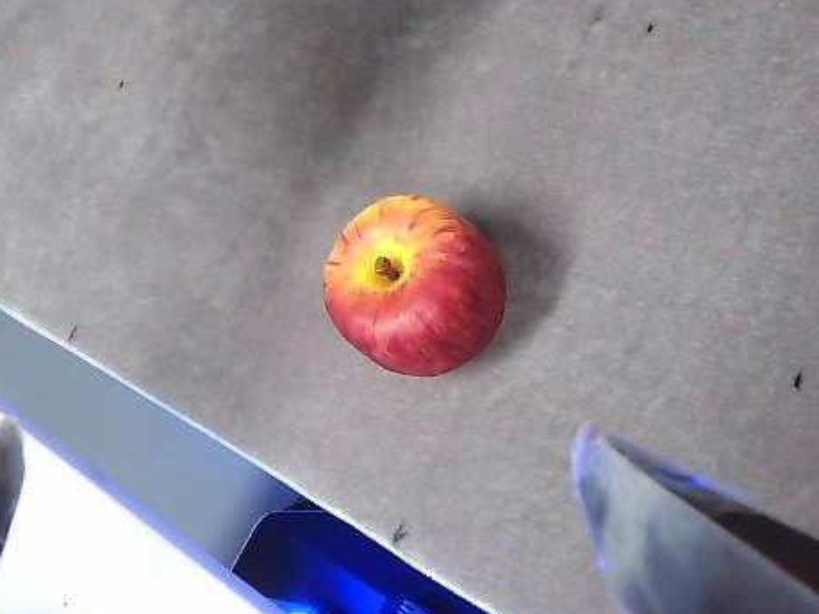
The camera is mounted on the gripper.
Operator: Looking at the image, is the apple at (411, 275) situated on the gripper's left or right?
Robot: right
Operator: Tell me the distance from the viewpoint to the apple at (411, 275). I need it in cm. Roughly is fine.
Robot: 30 centimetres
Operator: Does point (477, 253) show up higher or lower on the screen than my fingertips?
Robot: higher
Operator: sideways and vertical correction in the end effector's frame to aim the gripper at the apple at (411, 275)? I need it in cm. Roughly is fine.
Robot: right 4 centimetres / down 3 centimetres
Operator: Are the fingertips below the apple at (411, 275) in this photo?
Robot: yes
